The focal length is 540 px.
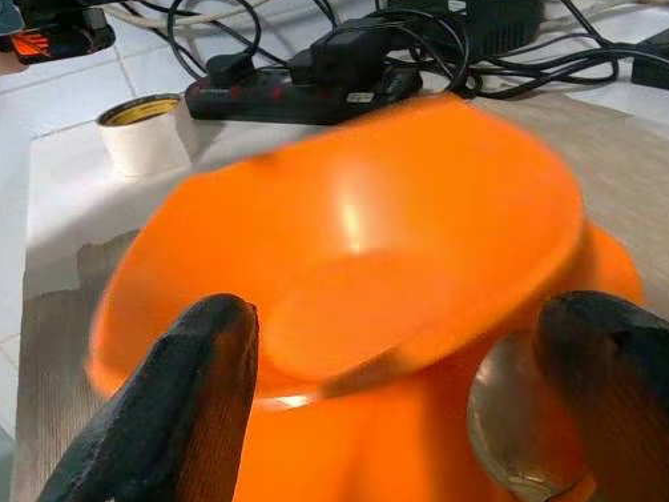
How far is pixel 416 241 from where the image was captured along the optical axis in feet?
0.89

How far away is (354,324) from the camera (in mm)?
243

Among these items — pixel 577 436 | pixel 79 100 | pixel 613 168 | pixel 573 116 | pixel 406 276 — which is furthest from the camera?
pixel 79 100

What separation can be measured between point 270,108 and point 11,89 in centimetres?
31.7

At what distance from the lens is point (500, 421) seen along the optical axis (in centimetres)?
11.4

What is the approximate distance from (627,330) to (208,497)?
6.3 cm

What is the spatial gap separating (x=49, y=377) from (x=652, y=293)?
0.977 feet

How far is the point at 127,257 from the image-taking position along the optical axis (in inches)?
9.98

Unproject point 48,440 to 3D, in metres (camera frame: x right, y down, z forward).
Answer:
(-0.131, 0.086, 0.246)

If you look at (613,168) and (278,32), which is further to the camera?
(278,32)

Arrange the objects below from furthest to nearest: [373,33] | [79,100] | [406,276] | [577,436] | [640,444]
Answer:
1. [79,100]
2. [373,33]
3. [406,276]
4. [577,436]
5. [640,444]

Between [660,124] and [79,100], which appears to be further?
[79,100]

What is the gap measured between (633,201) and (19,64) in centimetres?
30.2

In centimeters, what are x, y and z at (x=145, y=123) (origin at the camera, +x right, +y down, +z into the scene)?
(-15.7, -10.6, 45.2)

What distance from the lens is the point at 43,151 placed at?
23.73 inches

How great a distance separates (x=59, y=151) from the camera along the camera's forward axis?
0.59 m

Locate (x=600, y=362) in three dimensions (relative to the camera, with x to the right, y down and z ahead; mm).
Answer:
(40, 17, 78)

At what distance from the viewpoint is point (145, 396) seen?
6.7 cm

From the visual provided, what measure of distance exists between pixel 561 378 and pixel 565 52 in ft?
1.55

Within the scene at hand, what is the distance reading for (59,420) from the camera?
254 millimetres

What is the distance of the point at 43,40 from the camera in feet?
0.67

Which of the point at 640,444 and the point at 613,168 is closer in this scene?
the point at 640,444

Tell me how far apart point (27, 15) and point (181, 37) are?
0.47m
